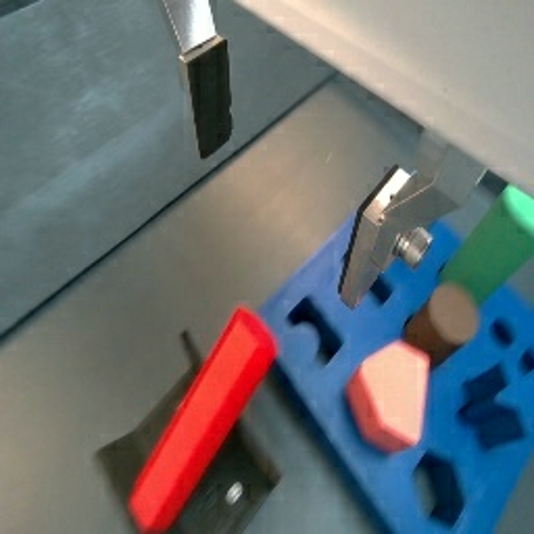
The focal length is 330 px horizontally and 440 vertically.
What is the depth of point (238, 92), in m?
0.452
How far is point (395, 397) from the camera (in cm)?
24.1
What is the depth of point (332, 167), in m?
0.459
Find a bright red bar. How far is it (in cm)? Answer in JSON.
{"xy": [245, 351], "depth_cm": 23.1}
